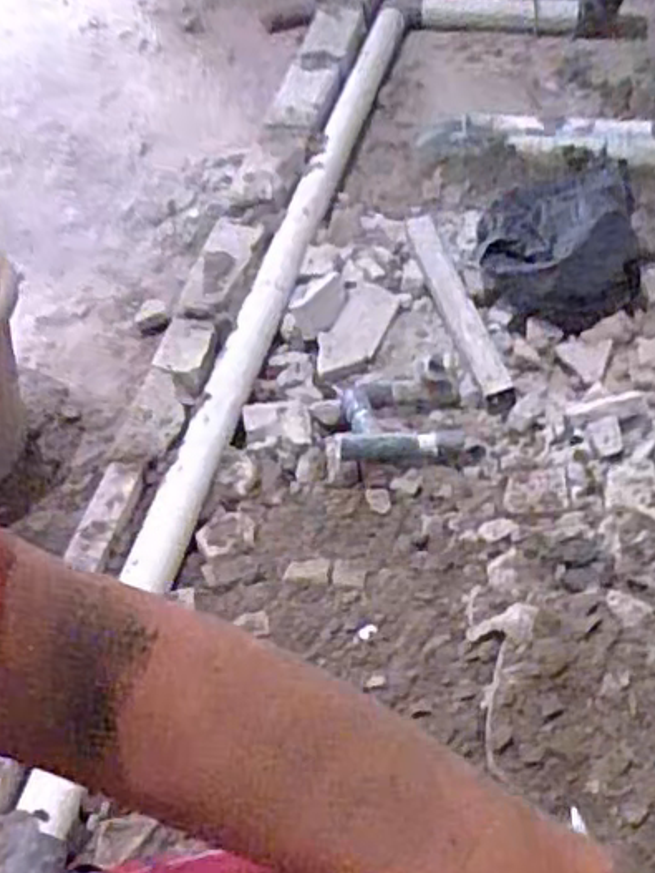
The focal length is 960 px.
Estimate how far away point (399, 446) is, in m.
1.002
